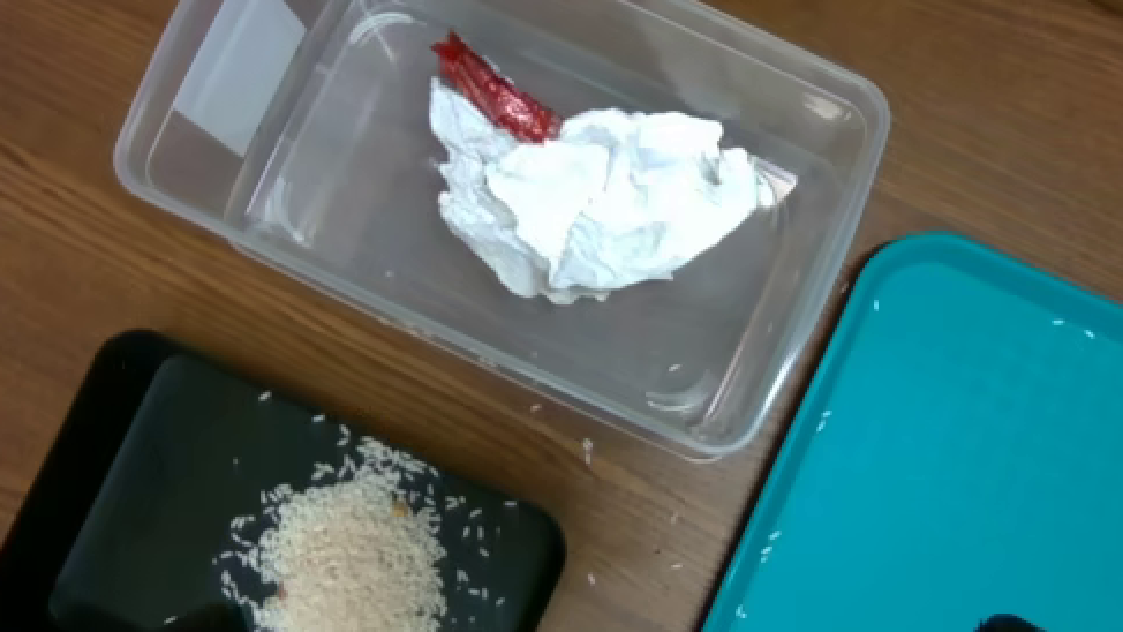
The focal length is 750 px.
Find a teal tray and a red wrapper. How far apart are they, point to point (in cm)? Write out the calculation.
Teal tray: pixel (1050, 467), depth ~ 42.3 cm
Red wrapper: pixel (510, 109), depth ~ 39.2 cm
Difference in the image plane ~ 35.7 cm
Depth difference = 42.3 - 39.2 = 3.1 cm
Distance = sqrt(difference in the image plane**2 + depth difference**2) = sqrt(35.7**2 + 3.1**2) = 35.8 cm
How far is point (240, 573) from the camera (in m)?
0.417
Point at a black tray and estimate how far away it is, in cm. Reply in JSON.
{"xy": [178, 444], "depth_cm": 42.3}
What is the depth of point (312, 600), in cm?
41.1
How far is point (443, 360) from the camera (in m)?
0.432
